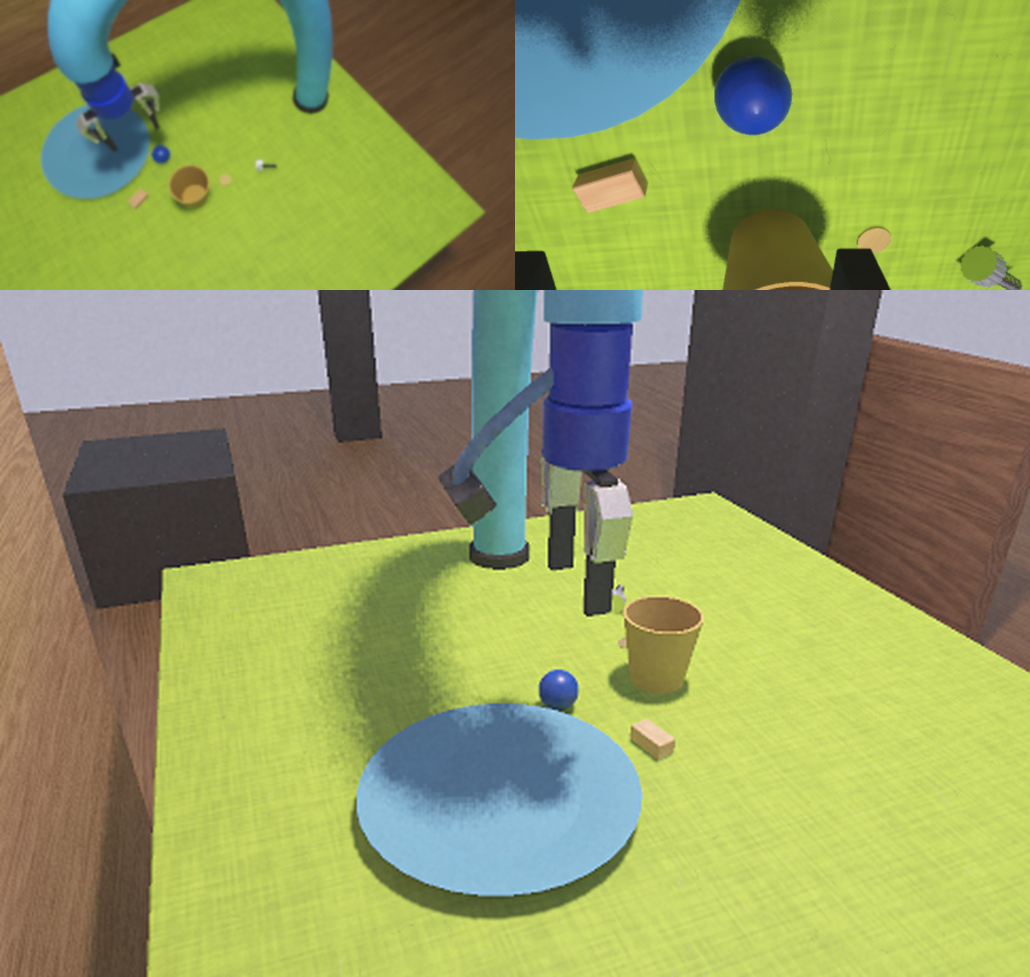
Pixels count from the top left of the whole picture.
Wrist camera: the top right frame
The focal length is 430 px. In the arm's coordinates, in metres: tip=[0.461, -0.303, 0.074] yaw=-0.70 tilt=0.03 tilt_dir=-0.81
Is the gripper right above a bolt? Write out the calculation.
Bolt: at (988, 270)
Going straight down, the gripper lands at: (701, 91)
Error right in the image ~ 0.205 m
Error up in the image ~ -0.131 m
Image right, in the arm's axes = (cos(yaw), sin(yaw)) = (cos(-0.70), sin(-0.70)) = (0.765, -0.644)
Image up, in the arm's axes = (-sin(yaw), cos(yaw)) = (0.644, 0.765)
Move = error right * image right + error up * image up = 0.205 * (0.765, -0.644) + (-0.131) * (0.644, 0.765) = (0.072, -0.232) m
New position = tip + move = (0.461, -0.303) + (0.072, -0.232) = (0.533, -0.535) m
Distance to move = sqrt(0.072**2 + (-0.232)**2) = 0.243 m
Lined up (within 0.02 m)? 0.243 >= 0.02, so no
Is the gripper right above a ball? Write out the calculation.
Ball: at (753, 95)
Going straight down, the gripper lands at: (701, 91)
Error right in the image ~ 0.027 m
Error up in the image ~ 0.013 m
Image right, in the arm's axes = (cos(yaw), sin(yaw)) = (cos(-0.70), sin(-0.70)) = (0.765, -0.644)
Image up, in the arm's axes = (-sin(yaw), cos(yaw)) = (0.644, 0.765)
Move = error right * image right + error up * image up = 0.027 * (0.765, -0.644) + 0.013 * (0.644, 0.765) = (0.029, -0.007) m
New position = tip + move = (0.461, -0.303) + (0.029, -0.007) = (0.490, -0.310) m
Distance to move = sqrt(0.029**2 + (-0.007)**2) = 0.030 m
Lined up (within 0.02 m)? 0.030 >= 0.02, so no
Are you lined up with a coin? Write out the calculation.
Coin: at (874, 239)
Going straight down, the gripper lands at: (701, 91)
Error right in the image ~ 0.125 m
Error up in the image ~ -0.118 m
Image right, in the arm's axes = (cos(yaw), sin(yaw)) = (cos(-0.70), sin(-0.70)) = (0.765, -0.644)
Image up, in the arm's axes = (-sin(yaw), cos(yaw)) = (0.644, 0.765)
Move = error right * image right + error up * image up = 0.125 * (0.765, -0.644) + (-0.118) * (0.644, 0.765) = (0.020, -0.171) m
New position = tip + move = (0.461, -0.303) + (0.020, -0.171) = (0.481, -0.474) m
Distance to move = sqrt(0.020**2 + (-0.171)**2) = 0.172 m
Lined up (within 0.02 m)? 0.172 >= 0.02, so no
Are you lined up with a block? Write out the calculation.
Block: at (611, 185)
Going straight down, the gripper lands at: (701, 91)
Error right in the image ~ -0.059 m
Error up in the image ~ -0.055 m
Image right, in the arm's axes = (cos(yaw), sin(yaw)) = (cos(-0.70), sin(-0.70)) = (0.765, -0.644)
Image up, in the arm's axes = (-sin(yaw), cos(yaw)) = (0.644, 0.765)
Move = error right * image right + error up * image up = -0.059 * (0.765, -0.644) + (-0.055) * (0.644, 0.765) = (-0.081, -0.004) m
New position = tip + move = (0.461, -0.303) + (-0.081, -0.004) = (0.380, -0.307) m
Distance to move = sqrt((-0.081)**2 + (-0.004)**2) = 0.081 m
Lined up (within 0.02 m)? 0.081 >= 0.02, so no
